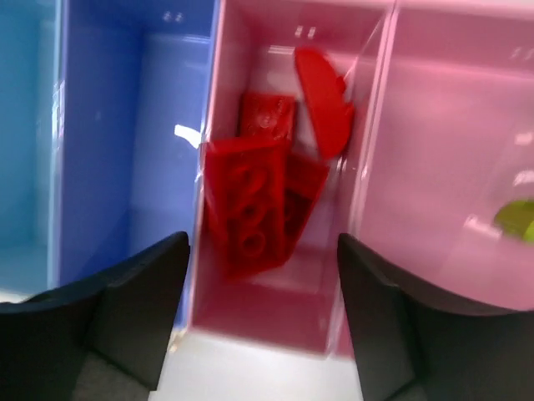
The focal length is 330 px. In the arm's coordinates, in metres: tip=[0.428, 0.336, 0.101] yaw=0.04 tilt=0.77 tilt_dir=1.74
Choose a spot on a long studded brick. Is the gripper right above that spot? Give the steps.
Long studded brick: pixel (250, 208)
Spot straight below the gripper: (267, 232)
Gap right in the image ~ -0.008 m
Gap up in the image ~ 0.012 m
Image right, in the arm's axes = (cos(yaw), sin(yaw)) = (cos(0.04), sin(0.04)) = (0.999, 0.040)
Image up, in the arm's axes = (-sin(yaw), cos(yaw)) = (-0.040, 0.999)
Move = gap right * image right + gap up * image up = -0.008 * (0.999, 0.040) + 0.012 * (-0.040, 0.999) = (-0.008, 0.012) m
Target = tip + move = (0.428, 0.336) + (-0.008, 0.012) = (0.420, 0.348) m
Length of the move = sqrt((-0.008)**2 + 0.012**2) = 0.014 m
Lined up (within 0.02 m)? 0.014 < 0.02, so yes
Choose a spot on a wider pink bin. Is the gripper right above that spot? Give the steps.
Wider pink bin: pixel (442, 125)
Spot straight below the gripper: (267, 232)
Gap right in the image ~ 0.101 m
Gap up in the image ~ 0.058 m
Image right, in the arm's axes = (cos(yaw), sin(yaw)) = (cos(0.04), sin(0.04)) = (0.999, 0.040)
Image up, in the arm's axes = (-sin(yaw), cos(yaw)) = (-0.040, 0.999)
Move = gap right * image right + gap up * image up = 0.101 * (0.999, 0.040) + 0.058 * (-0.040, 0.999) = (0.099, 0.062) m
Target = tip + move = (0.428, 0.336) + (0.099, 0.062) = (0.527, 0.398) m
Length of the move = sqrt(0.099**2 + 0.062**2) = 0.117 m
Lined up (within 0.02 m)? 0.117 >= 0.02, so no
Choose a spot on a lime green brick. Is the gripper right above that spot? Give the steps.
Lime green brick: pixel (517, 219)
Spot straight below the gripper: (267, 232)
Gap right in the image ~ 0.140 m
Gap up in the image ~ 0.002 m
Image right, in the arm's axes = (cos(yaw), sin(yaw)) = (cos(0.04), sin(0.04)) = (0.999, 0.040)
Image up, in the arm's axes = (-sin(yaw), cos(yaw)) = (-0.040, 0.999)
Move = gap right * image right + gap up * image up = 0.140 * (0.999, 0.040) + 0.002 * (-0.040, 0.999) = (0.140, 0.008) m
Target = tip + move = (0.428, 0.336) + (0.140, 0.008) = (0.568, 0.344) m
Length of the move = sqrt(0.140**2 + 0.008**2) = 0.140 m
Lined up (within 0.02 m)? 0.140 >= 0.02, so no
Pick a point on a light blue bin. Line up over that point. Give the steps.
Light blue bin: pixel (25, 125)
Spot straight below the gripper: (267, 232)
Gap right in the image ~ -0.174 m
Gap up in the image ~ 0.060 m
Image right, in the arm's axes = (cos(yaw), sin(yaw)) = (cos(0.04), sin(0.04)) = (0.999, 0.040)
Image up, in the arm's axes = (-sin(yaw), cos(yaw)) = (-0.040, 0.999)
Move = gap right * image right + gap up * image up = -0.174 * (0.999, 0.040) + 0.060 * (-0.040, 0.999) = (-0.176, 0.053) m
Target = tip + move = (0.428, 0.336) + (-0.176, 0.053) = (0.252, 0.389) m
Length of the move = sqrt((-0.176)**2 + 0.053**2) = 0.184 m
Already lined up (within 0.02 m)? 0.184 >= 0.02, so no
